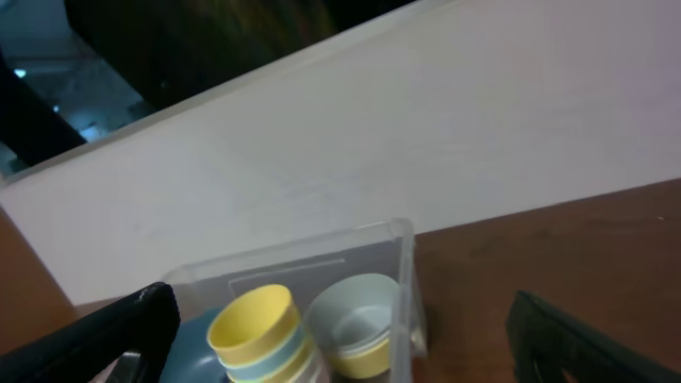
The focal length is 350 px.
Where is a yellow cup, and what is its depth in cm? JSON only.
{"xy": [247, 323], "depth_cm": 30.8}
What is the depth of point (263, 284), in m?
0.50
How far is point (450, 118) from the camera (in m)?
0.55
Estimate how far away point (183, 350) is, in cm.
43.2
